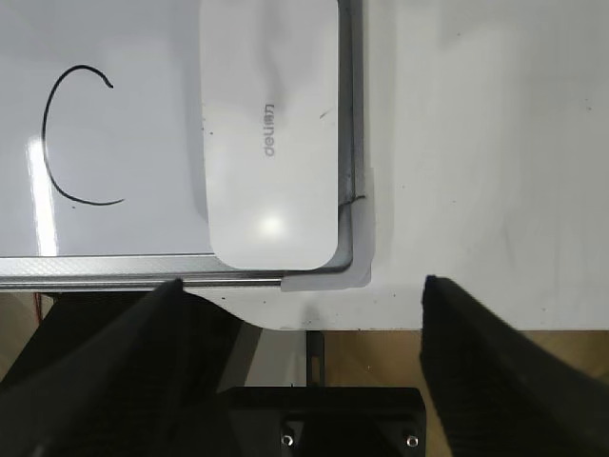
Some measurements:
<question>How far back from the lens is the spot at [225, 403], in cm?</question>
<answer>28.3 centimeters</answer>
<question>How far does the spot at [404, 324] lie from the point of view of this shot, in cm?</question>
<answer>26.7 centimeters</answer>
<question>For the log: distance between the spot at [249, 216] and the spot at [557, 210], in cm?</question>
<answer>16.3 centimeters</answer>
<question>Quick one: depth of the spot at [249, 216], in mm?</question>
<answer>217 millimeters</answer>
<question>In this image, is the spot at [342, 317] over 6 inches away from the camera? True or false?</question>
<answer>true</answer>
